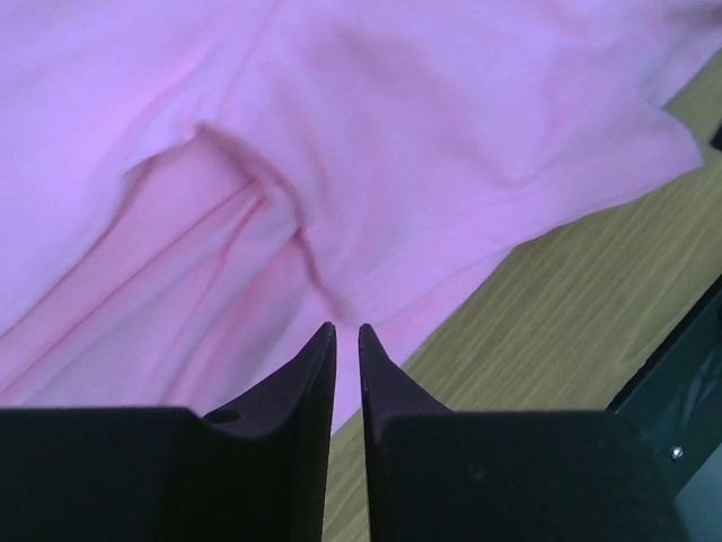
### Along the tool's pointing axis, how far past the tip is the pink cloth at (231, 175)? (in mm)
49 mm

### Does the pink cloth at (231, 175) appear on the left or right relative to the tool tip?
left

